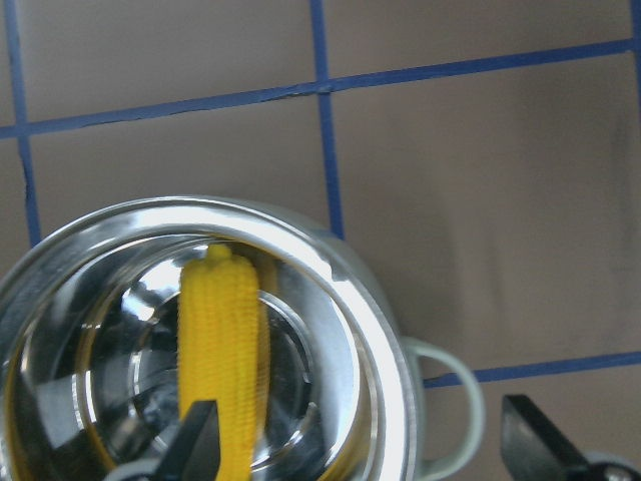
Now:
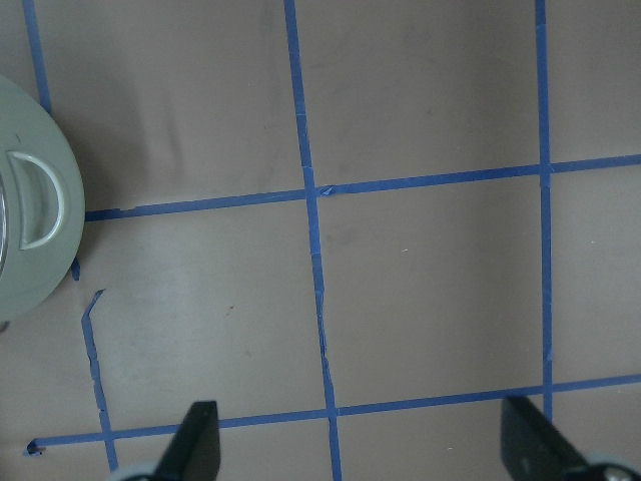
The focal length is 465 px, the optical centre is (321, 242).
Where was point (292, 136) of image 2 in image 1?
out of view
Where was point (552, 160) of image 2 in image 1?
out of view
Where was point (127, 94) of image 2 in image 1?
[441, 235]
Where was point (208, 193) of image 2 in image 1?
[538, 355]
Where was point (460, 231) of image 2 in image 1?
out of view
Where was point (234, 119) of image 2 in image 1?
[574, 263]
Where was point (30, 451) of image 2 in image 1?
out of view
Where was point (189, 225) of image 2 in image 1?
hidden
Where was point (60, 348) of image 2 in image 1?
out of view
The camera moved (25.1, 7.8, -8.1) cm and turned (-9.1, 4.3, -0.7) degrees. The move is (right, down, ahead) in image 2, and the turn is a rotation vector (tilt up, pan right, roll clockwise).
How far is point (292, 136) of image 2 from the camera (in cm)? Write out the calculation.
In image 1: out of view, so can't triangulate
Depth by eye ~ 45.2 cm
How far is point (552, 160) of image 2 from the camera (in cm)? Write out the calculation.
In image 1: out of view, so can't triangulate
Depth by eye ~ 46.3 cm
